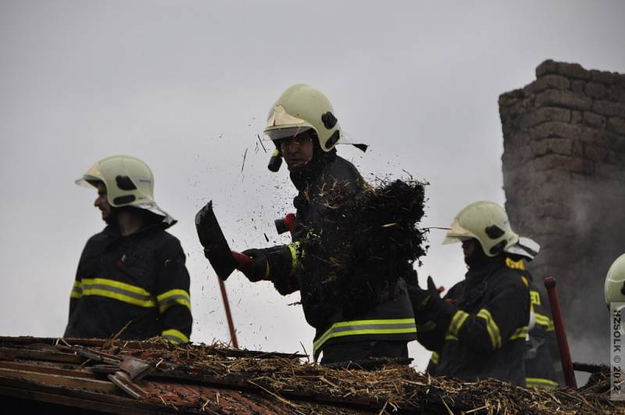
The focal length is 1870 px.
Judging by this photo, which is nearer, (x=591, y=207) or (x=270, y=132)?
(x=270, y=132)

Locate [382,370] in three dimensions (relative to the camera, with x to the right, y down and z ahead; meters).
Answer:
(0.34, 0.78, 9.03)

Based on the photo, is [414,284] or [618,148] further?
[618,148]

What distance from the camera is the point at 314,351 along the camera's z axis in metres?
10.9

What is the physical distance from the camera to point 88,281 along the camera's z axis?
13541 millimetres

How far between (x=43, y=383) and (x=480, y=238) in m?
9.26

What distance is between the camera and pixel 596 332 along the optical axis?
2028 cm

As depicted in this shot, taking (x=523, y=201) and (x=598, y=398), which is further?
(x=523, y=201)

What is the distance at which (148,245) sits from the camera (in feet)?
45.2

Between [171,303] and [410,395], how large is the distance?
5.60m

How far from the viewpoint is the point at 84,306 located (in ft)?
43.9

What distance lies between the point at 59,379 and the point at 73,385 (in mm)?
94

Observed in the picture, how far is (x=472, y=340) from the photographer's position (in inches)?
543

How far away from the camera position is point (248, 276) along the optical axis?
10515mm

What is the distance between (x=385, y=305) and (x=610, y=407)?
1565mm

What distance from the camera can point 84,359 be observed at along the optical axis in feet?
24.9

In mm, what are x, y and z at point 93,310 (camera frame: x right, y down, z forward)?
(-1553, 731, 13252)

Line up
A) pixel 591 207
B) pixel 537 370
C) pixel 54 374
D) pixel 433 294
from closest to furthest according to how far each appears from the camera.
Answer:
pixel 54 374 < pixel 433 294 < pixel 537 370 < pixel 591 207

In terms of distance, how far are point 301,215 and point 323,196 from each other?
1.40ft

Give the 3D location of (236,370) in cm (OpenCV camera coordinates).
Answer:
(-32, 68, 779)

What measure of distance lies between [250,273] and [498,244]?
5.51 m

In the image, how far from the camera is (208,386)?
24.3ft

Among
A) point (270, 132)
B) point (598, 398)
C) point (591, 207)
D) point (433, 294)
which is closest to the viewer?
point (598, 398)
